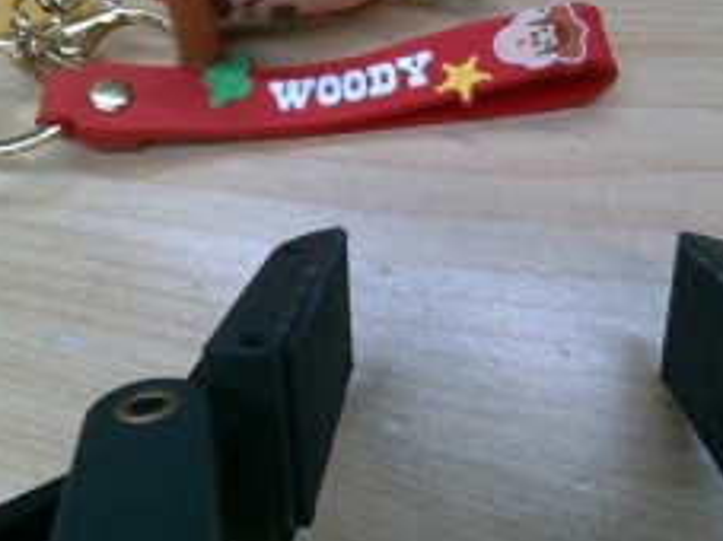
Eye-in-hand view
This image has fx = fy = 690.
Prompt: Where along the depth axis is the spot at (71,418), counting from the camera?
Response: around 11.9 centimetres

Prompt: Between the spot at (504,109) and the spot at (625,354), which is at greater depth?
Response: the spot at (504,109)

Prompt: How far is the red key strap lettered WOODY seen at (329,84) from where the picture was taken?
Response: around 13.8 centimetres

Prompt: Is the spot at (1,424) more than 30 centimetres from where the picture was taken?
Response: no

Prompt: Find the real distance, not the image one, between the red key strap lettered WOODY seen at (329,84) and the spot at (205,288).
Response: around 4.6 centimetres

